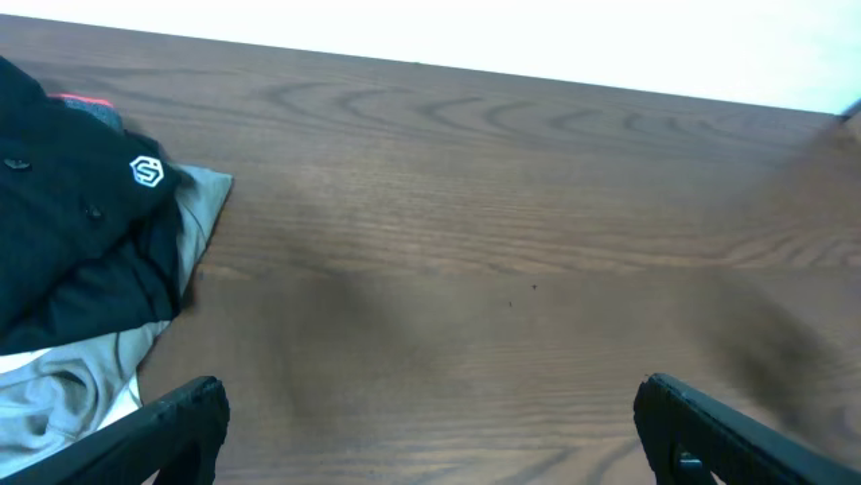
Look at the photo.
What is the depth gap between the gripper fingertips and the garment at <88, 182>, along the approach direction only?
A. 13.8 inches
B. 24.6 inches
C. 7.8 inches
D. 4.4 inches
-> C.
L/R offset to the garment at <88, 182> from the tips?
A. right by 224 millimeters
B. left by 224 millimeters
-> B.
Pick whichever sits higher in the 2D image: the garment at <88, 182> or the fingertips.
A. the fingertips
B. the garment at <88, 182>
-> B.
